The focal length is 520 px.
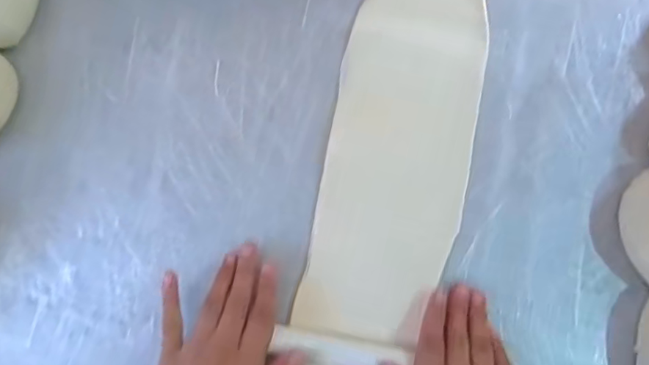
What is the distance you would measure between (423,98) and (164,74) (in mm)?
233

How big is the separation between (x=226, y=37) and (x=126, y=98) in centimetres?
10.4

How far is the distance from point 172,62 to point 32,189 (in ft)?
0.533

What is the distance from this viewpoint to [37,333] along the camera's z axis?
42.8 cm

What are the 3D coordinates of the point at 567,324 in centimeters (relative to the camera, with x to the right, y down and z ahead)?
(19.5, 11.2, 42.9)

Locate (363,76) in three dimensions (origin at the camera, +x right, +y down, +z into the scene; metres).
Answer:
(0.034, -0.094, 0.454)

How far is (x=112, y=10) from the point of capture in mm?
460

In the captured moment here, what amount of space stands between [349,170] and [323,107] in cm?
6.0

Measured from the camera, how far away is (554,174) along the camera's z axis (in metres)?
0.443

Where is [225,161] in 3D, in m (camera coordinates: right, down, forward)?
(-0.086, -0.018, 0.448)

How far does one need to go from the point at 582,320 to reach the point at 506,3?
27.8 cm

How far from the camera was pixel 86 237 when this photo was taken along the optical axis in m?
0.439

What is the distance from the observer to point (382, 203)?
0.447 metres

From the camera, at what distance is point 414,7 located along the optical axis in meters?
0.457

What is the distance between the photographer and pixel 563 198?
441 mm

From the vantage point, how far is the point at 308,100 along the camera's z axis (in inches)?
17.97

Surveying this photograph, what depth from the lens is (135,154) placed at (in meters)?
0.450

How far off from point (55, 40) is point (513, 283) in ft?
1.475
